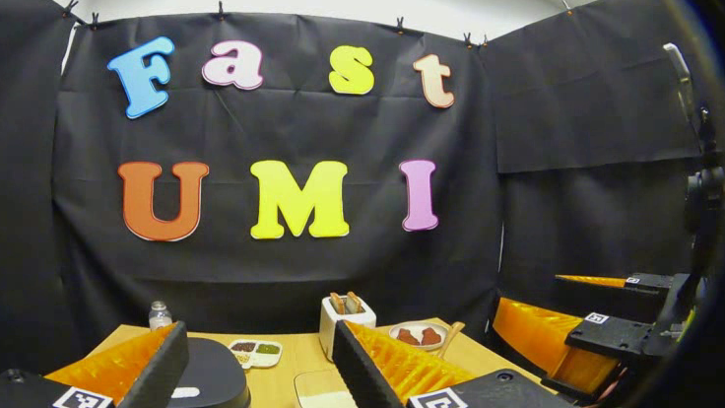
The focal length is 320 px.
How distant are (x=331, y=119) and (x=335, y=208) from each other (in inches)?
14.21

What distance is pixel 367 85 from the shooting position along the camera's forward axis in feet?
3.735

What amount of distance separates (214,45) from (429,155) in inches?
36.97

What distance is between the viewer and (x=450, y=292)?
1.150 meters

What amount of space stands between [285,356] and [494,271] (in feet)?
2.851

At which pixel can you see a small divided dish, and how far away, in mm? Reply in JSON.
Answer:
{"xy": [255, 351], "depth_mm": 749}

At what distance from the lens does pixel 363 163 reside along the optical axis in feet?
3.703

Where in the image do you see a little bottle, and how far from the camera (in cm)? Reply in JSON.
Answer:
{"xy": [160, 314], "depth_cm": 62.2}

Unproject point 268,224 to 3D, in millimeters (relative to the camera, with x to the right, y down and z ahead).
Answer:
(-318, 80, 1036)

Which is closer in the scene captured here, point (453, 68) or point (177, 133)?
point (177, 133)

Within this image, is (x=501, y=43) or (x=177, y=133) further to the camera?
(x=501, y=43)

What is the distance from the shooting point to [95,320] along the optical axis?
2.497 ft

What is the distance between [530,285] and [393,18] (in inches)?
55.22

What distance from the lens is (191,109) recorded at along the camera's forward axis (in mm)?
926

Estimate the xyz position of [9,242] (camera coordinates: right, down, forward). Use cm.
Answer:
(-101.2, 15.6, 47.1)

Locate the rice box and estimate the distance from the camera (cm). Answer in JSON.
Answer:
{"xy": [324, 404], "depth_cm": 54.4}

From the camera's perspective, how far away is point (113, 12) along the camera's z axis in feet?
2.585

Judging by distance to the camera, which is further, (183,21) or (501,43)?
(501,43)

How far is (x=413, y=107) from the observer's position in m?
1.155

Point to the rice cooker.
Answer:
[200, 404]

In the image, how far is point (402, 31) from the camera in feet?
3.780
